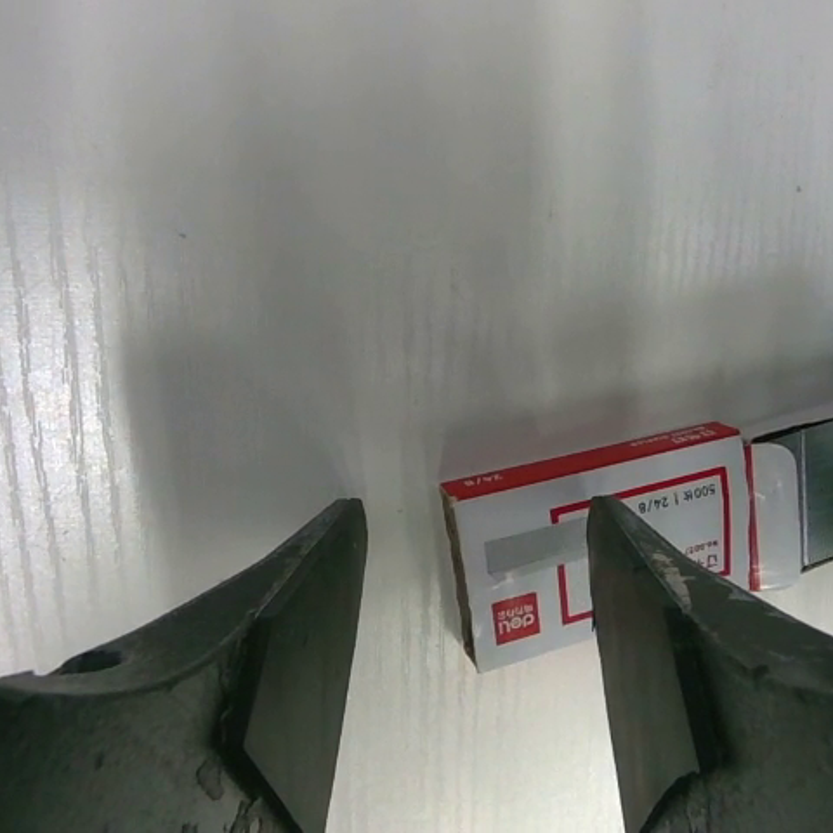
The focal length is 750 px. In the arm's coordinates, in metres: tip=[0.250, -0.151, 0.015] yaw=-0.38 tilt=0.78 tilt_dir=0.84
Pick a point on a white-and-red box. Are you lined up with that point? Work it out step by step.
White-and-red box: pixel (679, 472)
Where the gripper would land if it went straight down: (471, 511)
Offset right in the image ≈ 0.047 m
Offset up in the image ≈ 0.005 m
Image right, in the arm's axes = (cos(yaw), sin(yaw)) = (cos(-0.38), sin(-0.38)) = (0.929, -0.371)
Image up, in the arm's axes = (-sin(yaw), cos(yaw)) = (0.371, 0.929)
Move = offset right × image right + offset up × image up = 0.047 × (0.929, -0.371) + 0.005 × (0.371, 0.929) = (0.046, -0.013) m
Target = tip + move = (0.250, -0.151) + (0.046, -0.013) = (0.296, -0.164) m
Distance to move = √(0.046² + (-0.013)²) = 0.048 m
Lined up (within 0.02 m)? 0.048 ≥ 0.02, so no
